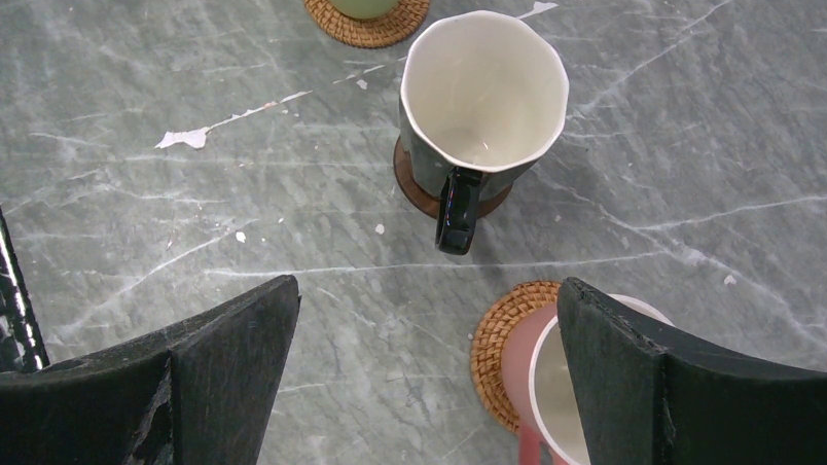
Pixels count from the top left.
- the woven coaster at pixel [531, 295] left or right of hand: right
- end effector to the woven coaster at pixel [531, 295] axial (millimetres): 87
